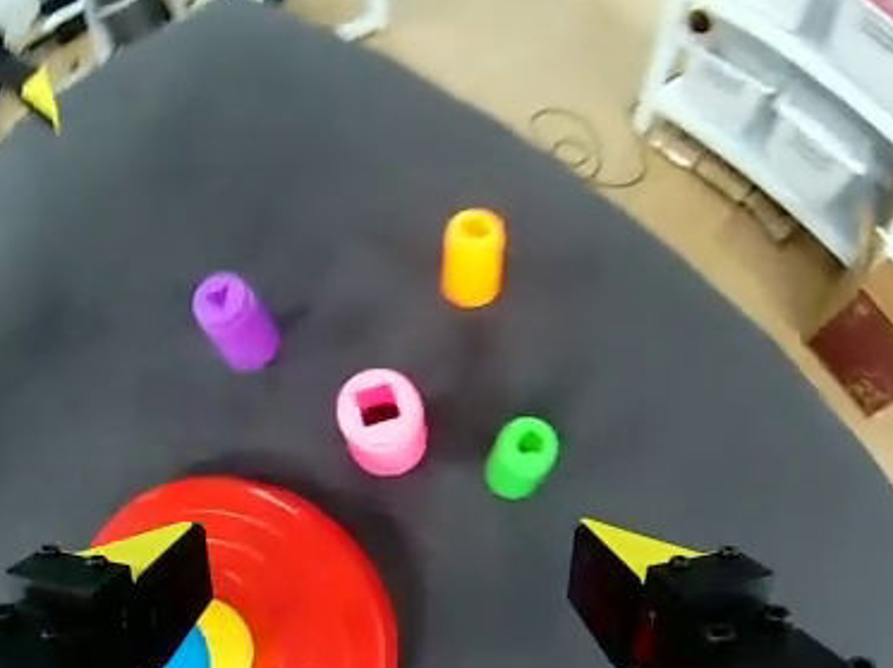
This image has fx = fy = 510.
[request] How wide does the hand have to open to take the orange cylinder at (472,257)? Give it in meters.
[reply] 0.033 m.
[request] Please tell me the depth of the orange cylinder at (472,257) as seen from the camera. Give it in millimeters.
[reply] 258 mm.
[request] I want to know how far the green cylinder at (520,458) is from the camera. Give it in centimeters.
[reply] 20.8 cm.
